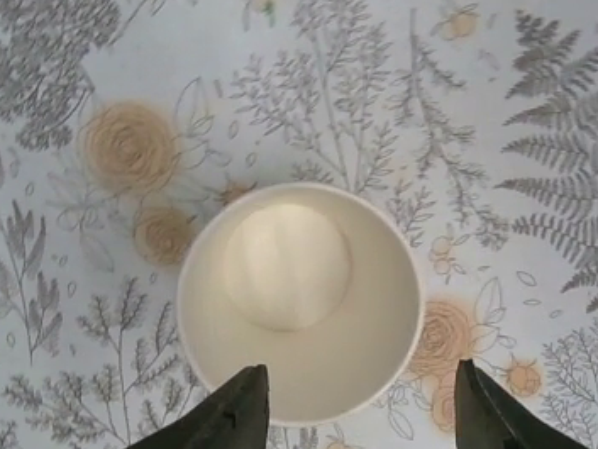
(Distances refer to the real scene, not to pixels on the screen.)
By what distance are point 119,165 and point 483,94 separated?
0.173 metres

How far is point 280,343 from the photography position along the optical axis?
1.033ft

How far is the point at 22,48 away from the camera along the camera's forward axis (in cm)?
30.4

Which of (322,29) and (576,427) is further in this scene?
(576,427)

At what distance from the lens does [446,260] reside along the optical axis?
12.96 inches

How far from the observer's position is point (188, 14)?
308 mm

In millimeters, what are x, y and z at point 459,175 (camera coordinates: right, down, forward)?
(79, -24, 325)

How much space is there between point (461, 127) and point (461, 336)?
0.344 feet

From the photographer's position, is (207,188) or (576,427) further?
(576,427)

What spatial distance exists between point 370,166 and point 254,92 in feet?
0.206

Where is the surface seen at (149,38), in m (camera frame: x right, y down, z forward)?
(-0.064, -0.080, 0.307)

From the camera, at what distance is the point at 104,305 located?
31.9 cm

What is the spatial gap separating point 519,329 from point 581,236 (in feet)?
0.191

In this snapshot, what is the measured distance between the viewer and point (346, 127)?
0.318 metres

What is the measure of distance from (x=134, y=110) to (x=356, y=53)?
103mm

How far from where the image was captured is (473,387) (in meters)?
0.125

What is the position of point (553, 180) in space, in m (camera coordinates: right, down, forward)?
(0.129, -0.022, 0.329)

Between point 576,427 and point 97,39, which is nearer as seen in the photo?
point 97,39

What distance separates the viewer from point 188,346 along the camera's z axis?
23.0cm

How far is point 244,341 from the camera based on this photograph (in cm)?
31.4

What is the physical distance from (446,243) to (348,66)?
0.317 ft
